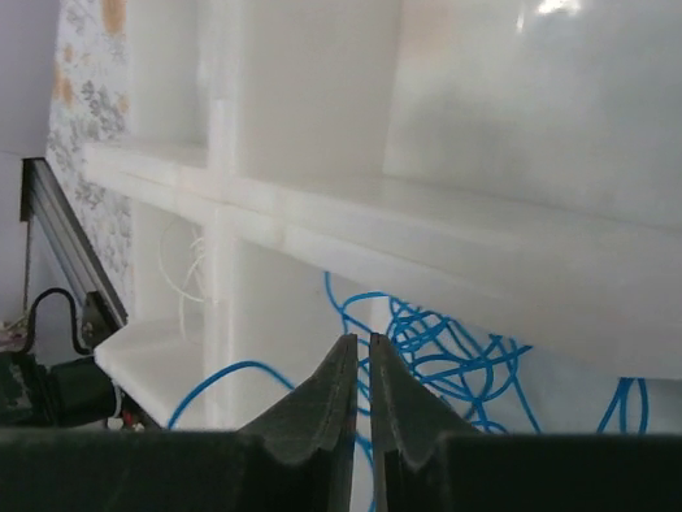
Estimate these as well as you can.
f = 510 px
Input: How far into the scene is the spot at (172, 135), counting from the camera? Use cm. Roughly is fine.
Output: Roughly 33 cm
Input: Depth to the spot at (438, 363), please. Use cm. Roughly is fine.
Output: Roughly 22 cm
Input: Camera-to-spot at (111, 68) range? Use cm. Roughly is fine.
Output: Roughly 44 cm
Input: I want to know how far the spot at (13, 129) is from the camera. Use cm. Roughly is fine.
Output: Roughly 62 cm
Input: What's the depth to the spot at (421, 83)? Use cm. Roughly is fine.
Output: Roughly 21 cm
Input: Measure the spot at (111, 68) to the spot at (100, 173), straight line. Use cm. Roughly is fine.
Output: Roughly 22 cm
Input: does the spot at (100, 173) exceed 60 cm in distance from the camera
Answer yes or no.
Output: No
